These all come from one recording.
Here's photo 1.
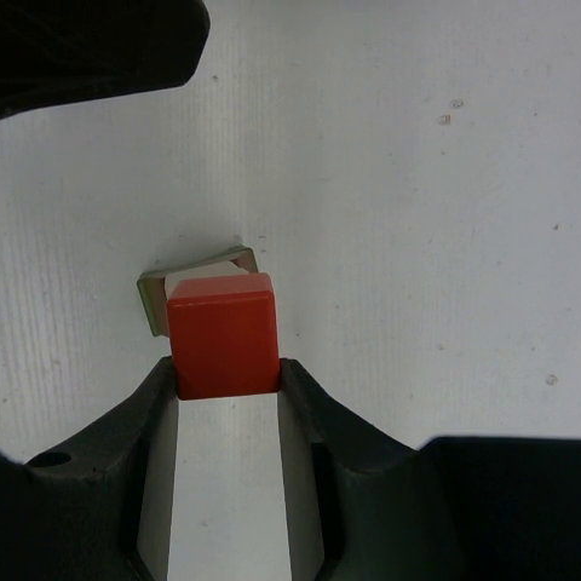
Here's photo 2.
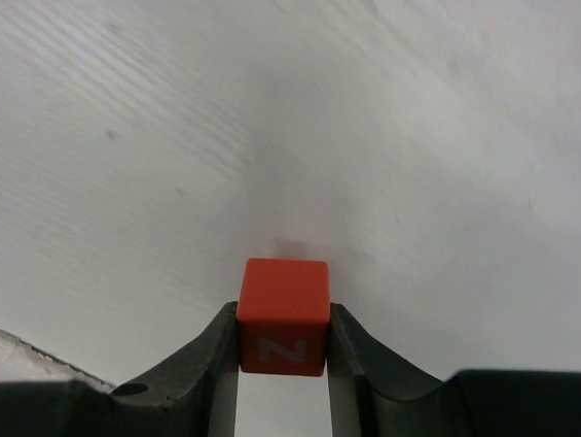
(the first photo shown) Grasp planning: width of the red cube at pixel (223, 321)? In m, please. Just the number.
0.030
